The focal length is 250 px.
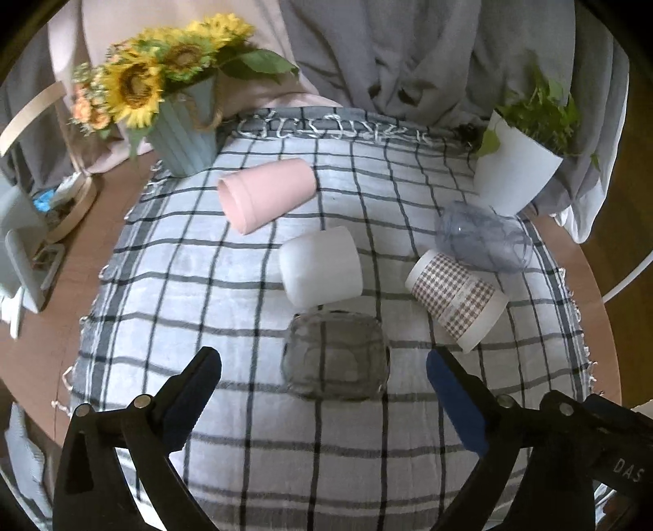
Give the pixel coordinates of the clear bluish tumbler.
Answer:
(484, 237)

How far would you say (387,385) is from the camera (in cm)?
20.9

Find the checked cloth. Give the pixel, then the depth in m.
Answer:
(228, 293), 0.250 m

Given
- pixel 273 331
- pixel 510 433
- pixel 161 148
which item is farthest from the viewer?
pixel 161 148

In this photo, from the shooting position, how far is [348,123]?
0.407 metres

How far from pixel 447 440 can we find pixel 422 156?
17.85 inches

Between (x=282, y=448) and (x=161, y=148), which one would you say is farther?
(x=161, y=148)

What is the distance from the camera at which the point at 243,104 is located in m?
0.381

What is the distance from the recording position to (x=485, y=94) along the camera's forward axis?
1.086 ft

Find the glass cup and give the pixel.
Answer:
(335,354)

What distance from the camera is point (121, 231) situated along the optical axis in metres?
0.295

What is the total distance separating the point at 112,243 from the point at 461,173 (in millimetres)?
620

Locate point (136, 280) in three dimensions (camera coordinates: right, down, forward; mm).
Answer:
(-235, 4, 251)

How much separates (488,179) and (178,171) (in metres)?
0.524

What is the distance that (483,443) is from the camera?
0.053m

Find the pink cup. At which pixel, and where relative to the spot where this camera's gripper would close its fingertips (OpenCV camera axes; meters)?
(267, 195), offset (-0.061, -0.125, 0.128)

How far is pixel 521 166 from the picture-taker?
25.7 cm

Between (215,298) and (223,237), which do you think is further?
(223,237)

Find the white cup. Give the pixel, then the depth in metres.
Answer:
(323, 265), 0.205 metres

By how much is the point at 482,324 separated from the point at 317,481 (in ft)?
0.637

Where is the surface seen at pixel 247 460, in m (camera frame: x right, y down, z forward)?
(-0.065, 0.158, 0.167)

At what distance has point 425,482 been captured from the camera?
0.157m

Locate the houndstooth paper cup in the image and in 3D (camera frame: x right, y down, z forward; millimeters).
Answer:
[456,300], at (117, 20, 198)
